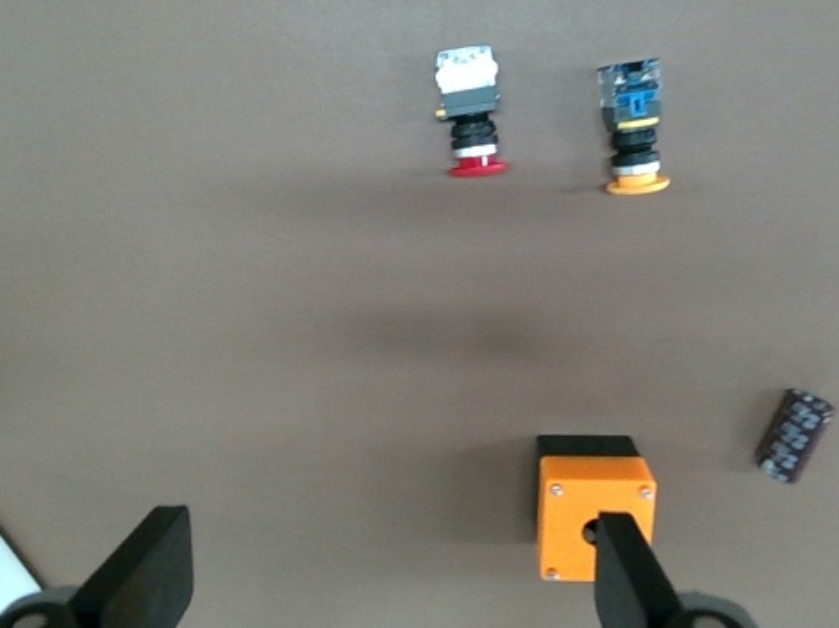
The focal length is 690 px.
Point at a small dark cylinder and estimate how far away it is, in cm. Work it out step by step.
Position in the image: (795, 436)
Endpoints: (772, 476), (813, 395)
Size in pixels = √((813 - 772)² + (476 - 395)²) = 91 px
Actual size ≈ 6.5 cm
Depth = focal length · actual size / size in pixels = 690 · 6.5 / 91 = 49.3 cm
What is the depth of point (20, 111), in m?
0.46
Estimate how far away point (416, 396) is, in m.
0.50
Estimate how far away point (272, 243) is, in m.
0.47
